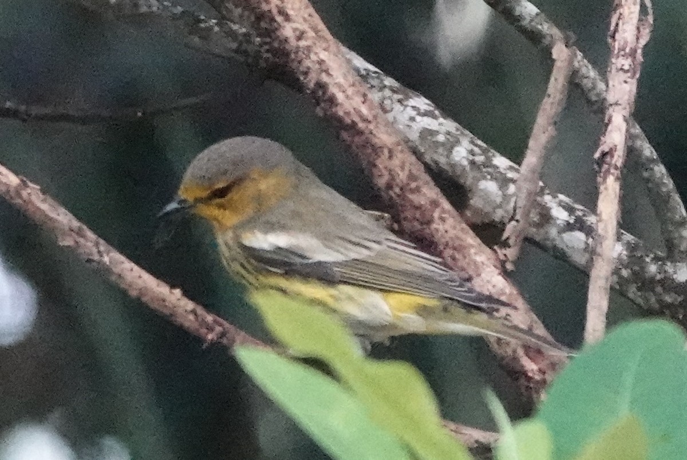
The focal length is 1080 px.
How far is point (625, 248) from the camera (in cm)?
31.2
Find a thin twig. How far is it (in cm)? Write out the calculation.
Pixel: (536, 154)
Endpoints: (505, 265), (564, 43)
Size in pixels = sqrt((564 - 505)^2 + (265 - 43)^2) = 230 px
Real size: about 6.0 cm
Distance = focal length * real size / size in pixels = 1080 * 6.0 / 230 = 28.2 cm
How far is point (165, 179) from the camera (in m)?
0.32
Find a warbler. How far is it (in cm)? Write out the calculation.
Pixel: (328, 249)
Endpoints: (185, 172), (567, 351)
Size in pixels = sqrt((567 - 185)^2 + (351 - 172)^2) = 422 px
Real size: about 12.3 cm
Distance = focal length * real size / size in pixels = 1080 * 12.3 / 422 = 31.5 cm
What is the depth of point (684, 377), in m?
0.18
